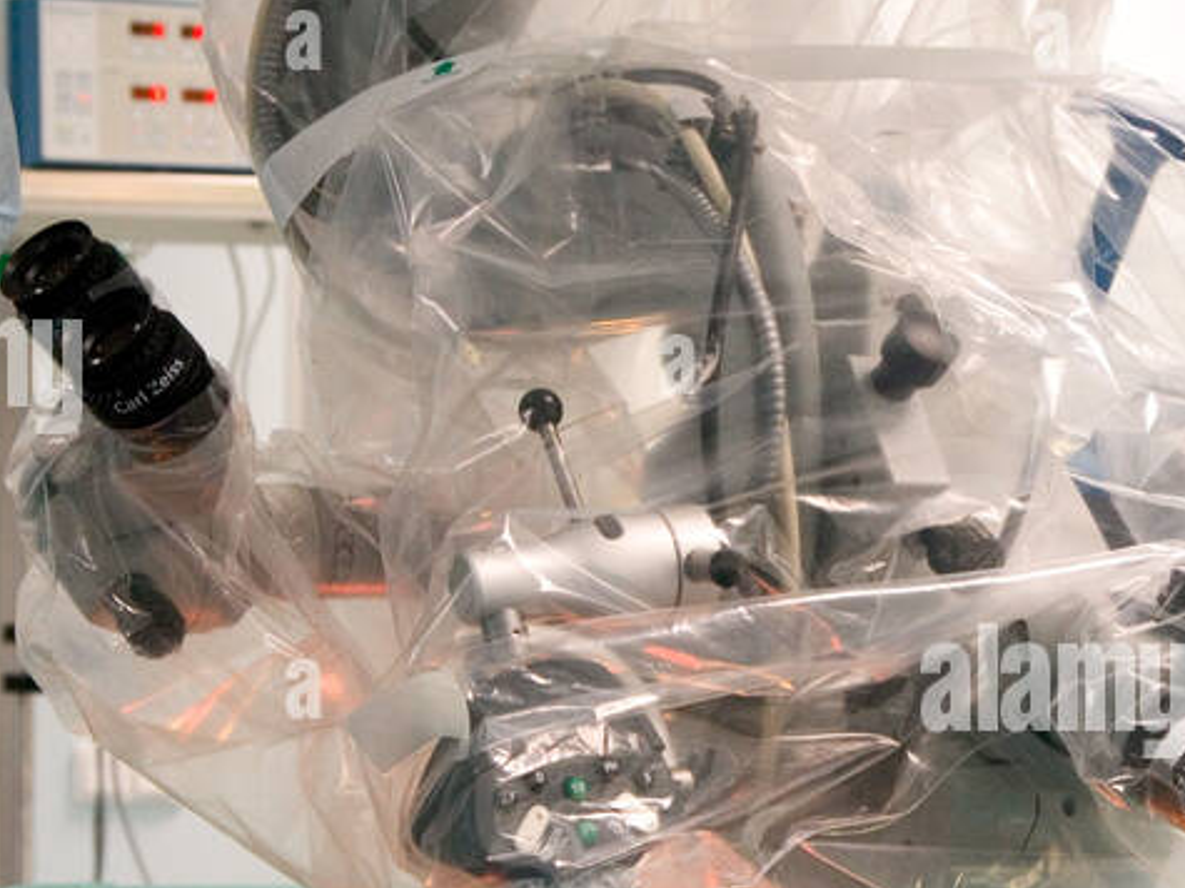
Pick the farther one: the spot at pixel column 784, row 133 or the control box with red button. control box with red button
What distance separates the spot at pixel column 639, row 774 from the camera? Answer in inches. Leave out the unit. 43.3
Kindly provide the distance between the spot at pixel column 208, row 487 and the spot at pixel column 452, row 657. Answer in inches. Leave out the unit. 4.2
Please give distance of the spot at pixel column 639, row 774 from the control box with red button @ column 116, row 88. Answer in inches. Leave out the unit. 56.7
